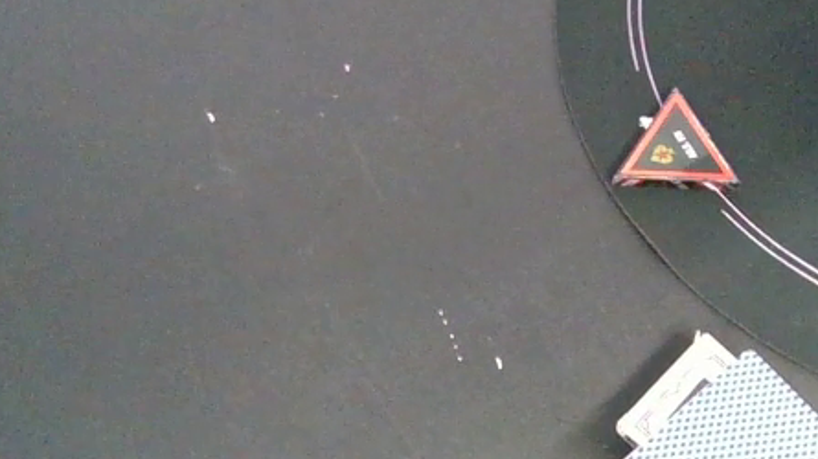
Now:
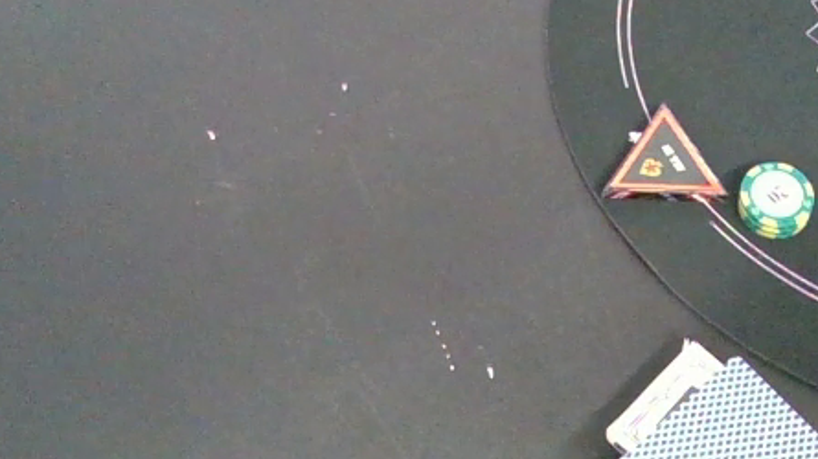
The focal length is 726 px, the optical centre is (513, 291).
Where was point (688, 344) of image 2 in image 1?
[699, 336]
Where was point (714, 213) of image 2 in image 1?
[726, 202]
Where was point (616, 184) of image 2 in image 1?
[627, 171]
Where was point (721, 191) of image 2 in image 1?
[733, 179]
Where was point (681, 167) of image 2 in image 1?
[692, 155]
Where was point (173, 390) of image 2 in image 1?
[175, 380]
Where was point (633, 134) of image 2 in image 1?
[644, 120]
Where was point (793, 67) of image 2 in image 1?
[807, 50]
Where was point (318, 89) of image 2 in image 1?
[320, 69]
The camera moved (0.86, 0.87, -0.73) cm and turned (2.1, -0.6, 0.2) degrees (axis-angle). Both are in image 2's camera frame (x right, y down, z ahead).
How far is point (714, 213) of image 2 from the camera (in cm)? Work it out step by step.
Match in image 1: (726, 202)
Lens distortion: small
Without the rotation = (726, 202) rotated by (-2.1, 0.6, -0.2) degrees = (733, 228)
Shift in x = 733 - 714 = 19 px
Pixels from centre = 733 - 513 = 220 px
Depth = (focal length × move right - pixels from centre × move ahead) / shift = (726 × 0.86 - 220 × (-0.73)) / 19 = (624.36 - (-160.6)) / 19 = 784.96 / 19 = 41.3 cm
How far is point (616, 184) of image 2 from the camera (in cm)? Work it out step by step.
Match in image 1: (627, 171)
Lens distortion: small
Without the rotation = (627, 171) rotated by (-2.1, 0.6, -0.2) degrees = (634, 198)
Shift in x = 634 - 616 = 18 px
Pixels from centre = 634 - 513 = 121 px
Depth = (focal length × move right - pixels from centre × move ahead) / shift = (726 × 0.86 - 121 × (-0.73)) / 18 = (624.36 - (-88.33)) / 18 = 712.69 / 18 = 39.6 cm
